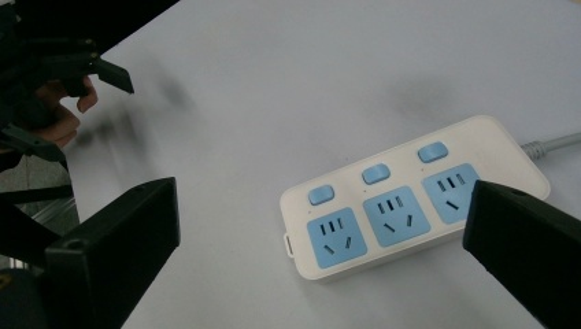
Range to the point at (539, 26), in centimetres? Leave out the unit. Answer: 25.7
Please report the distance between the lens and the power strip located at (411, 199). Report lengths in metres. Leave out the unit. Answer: 0.196
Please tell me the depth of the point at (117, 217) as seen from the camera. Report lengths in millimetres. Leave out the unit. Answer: 69
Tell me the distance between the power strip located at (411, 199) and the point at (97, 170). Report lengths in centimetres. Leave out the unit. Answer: 35.0
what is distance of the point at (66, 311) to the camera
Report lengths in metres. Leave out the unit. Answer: 0.057
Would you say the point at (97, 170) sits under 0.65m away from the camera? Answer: Yes.
